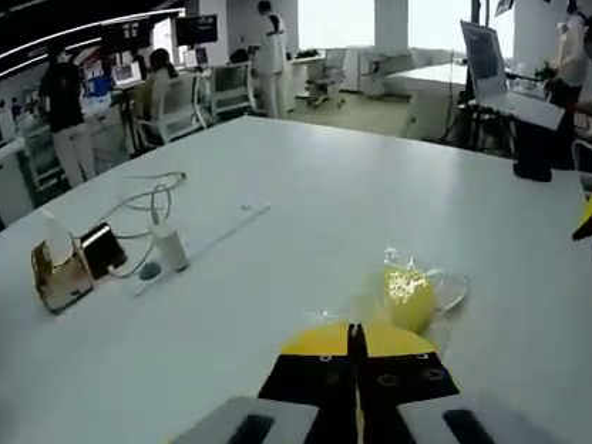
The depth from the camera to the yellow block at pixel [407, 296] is 290 mm.
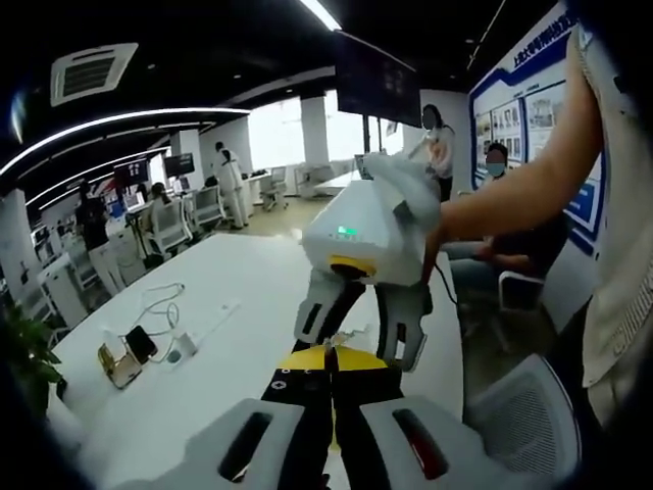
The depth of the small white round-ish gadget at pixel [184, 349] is 371 mm.
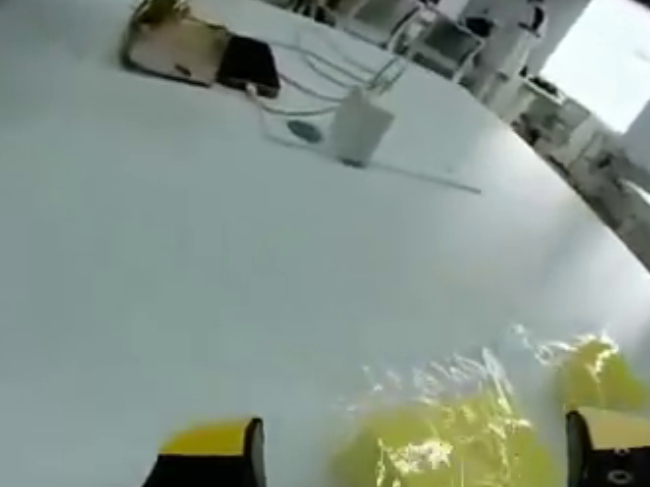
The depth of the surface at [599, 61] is 4124 mm.
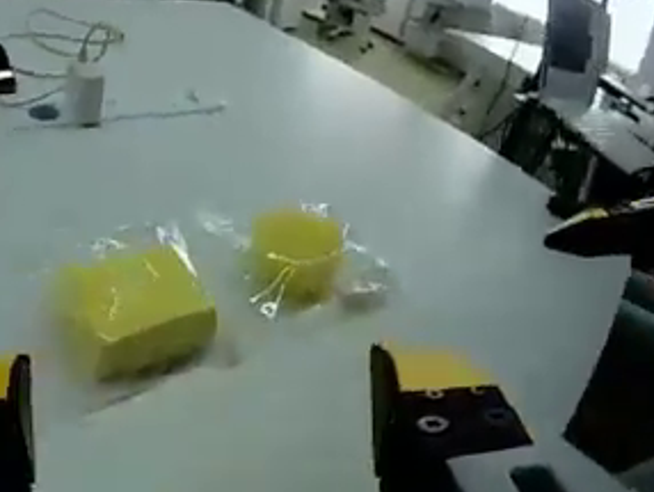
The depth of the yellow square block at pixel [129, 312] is 275 mm.
